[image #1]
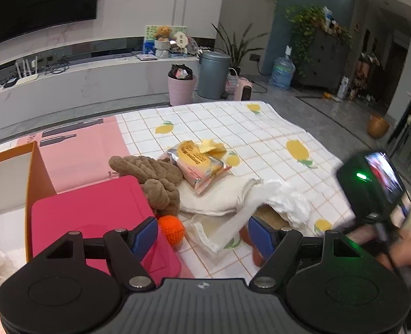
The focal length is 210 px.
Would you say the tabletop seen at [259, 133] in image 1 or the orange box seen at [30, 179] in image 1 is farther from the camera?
The tabletop
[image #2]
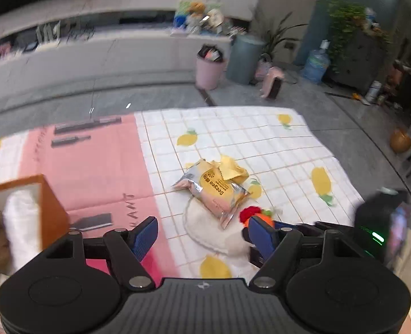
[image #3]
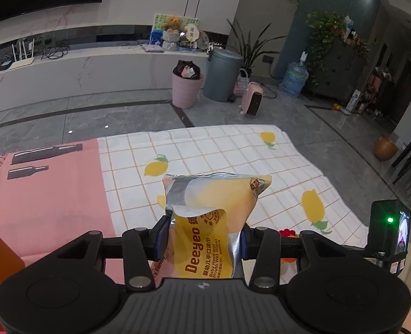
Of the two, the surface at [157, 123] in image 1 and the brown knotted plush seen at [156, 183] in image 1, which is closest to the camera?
The brown knotted plush seen at [156, 183] in image 1
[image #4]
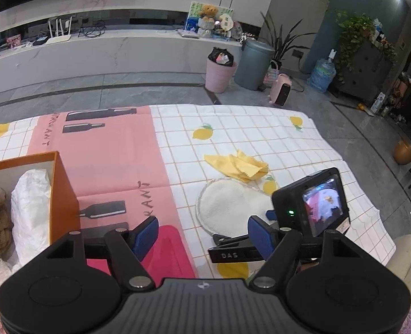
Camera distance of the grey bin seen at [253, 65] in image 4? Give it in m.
1.50 m
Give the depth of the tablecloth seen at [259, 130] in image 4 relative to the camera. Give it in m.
0.53 m
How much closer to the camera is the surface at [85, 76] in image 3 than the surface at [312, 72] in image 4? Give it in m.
1.00 m
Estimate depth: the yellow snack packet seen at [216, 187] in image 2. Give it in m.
0.36 m
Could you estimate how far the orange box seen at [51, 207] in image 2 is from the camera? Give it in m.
0.23 m
